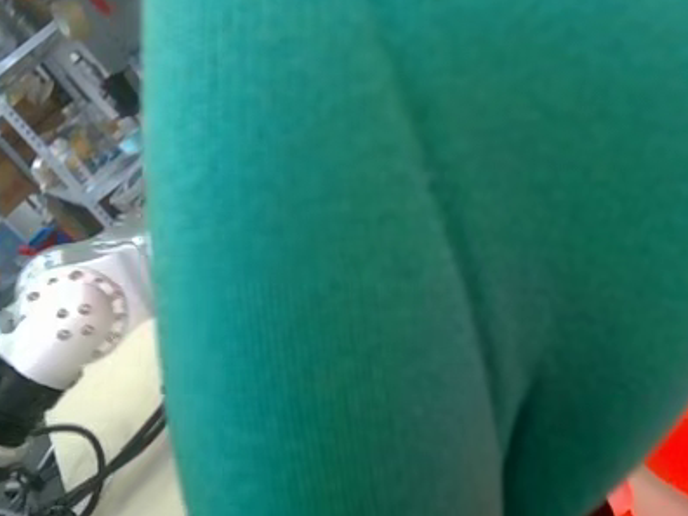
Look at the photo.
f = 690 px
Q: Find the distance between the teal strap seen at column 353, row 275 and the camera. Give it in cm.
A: 4.9
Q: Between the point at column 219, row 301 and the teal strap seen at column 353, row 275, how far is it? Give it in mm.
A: 10
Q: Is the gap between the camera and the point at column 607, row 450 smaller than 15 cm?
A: yes
